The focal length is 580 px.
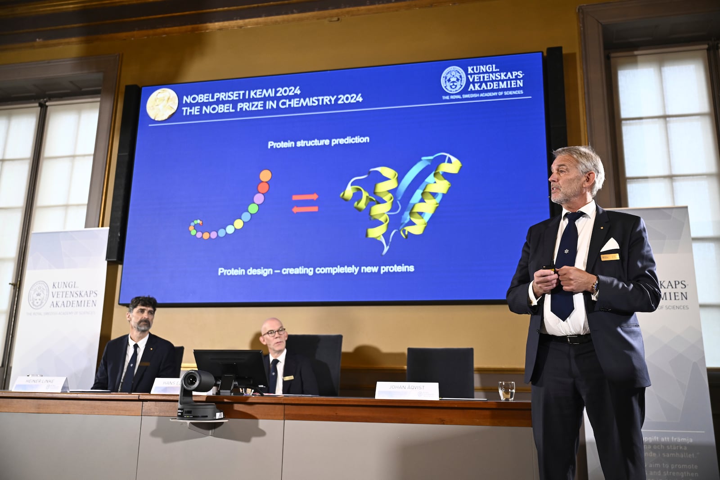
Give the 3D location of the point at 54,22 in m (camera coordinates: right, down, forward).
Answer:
(-2.84, -2.02, 5.42)

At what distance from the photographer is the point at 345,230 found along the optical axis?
4.35 metres

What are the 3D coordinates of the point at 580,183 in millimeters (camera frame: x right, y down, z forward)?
(759, -195, 2006)

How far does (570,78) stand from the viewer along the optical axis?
4375 mm

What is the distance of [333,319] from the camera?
4305mm

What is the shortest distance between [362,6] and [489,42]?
1.10 metres

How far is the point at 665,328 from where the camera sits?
341 centimetres

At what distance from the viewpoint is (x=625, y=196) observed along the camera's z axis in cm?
439

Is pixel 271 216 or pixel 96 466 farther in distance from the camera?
pixel 271 216

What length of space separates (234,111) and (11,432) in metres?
2.93

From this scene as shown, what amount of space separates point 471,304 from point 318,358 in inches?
45.4

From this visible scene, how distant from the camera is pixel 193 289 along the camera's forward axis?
448 centimetres

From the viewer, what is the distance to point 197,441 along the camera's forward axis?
2.35 meters

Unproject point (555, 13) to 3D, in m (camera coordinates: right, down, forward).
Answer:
(1.51, -1.74, 4.49)

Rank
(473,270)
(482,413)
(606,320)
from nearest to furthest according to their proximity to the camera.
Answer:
(606,320), (482,413), (473,270)

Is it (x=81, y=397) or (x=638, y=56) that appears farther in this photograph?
(x=638, y=56)

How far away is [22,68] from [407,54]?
3.55 metres

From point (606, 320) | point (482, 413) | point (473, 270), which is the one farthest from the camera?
point (473, 270)

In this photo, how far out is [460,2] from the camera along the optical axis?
4680 mm

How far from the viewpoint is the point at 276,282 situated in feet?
14.3

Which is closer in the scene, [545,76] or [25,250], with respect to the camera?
[545,76]

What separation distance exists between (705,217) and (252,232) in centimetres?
336

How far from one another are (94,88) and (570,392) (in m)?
5.23
